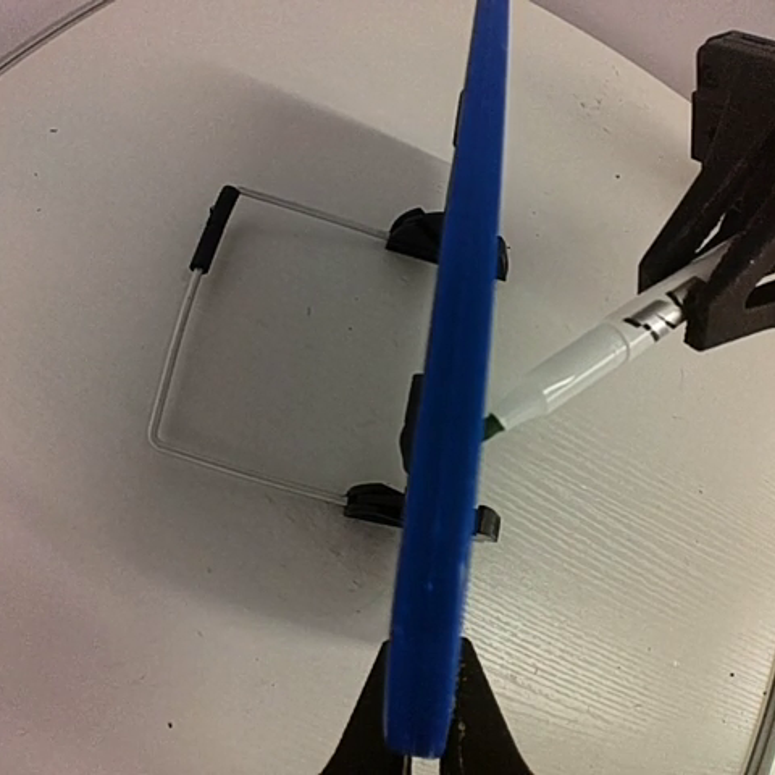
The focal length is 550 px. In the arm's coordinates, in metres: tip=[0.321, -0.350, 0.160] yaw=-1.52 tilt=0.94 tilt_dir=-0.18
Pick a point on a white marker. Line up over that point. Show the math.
White marker: pixel (651, 315)
Going straight down, the gripper lands at: (334, 637)
Error right in the image ~ 0.035 m
Error up in the image ~ 0.061 m
Image right, in the arm's axes = (cos(yaw), sin(yaw)) = (cos(-1.52), sin(-1.52)) = (0.051, -0.999)
Image up, in the arm's axes = (-sin(yaw), cos(yaw)) = (0.999, 0.051)
Move = error right * image right + error up * image up = 0.035 * (0.051, -0.999) + 0.061 * (0.999, 0.051) = (0.063, -0.032) m
Target = tip + move = (0.321, -0.350) + (0.063, -0.032) = (0.384, -0.382) m
Distance to move = sqrt(0.063**2 + (-0.032)**2) = 0.071 m
Lined up to begin with (within 0.02 m)? 0.071 >= 0.02, so no
